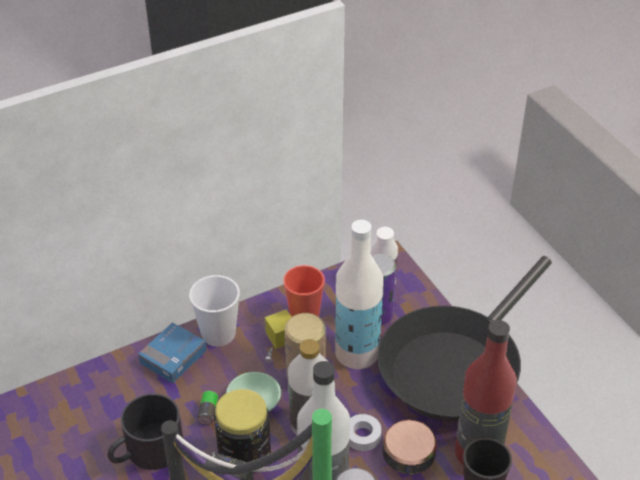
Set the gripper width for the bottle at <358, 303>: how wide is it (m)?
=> 0.07m.
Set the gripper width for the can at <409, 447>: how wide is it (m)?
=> 0.08m.
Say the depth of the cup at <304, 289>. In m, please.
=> 1.99m.
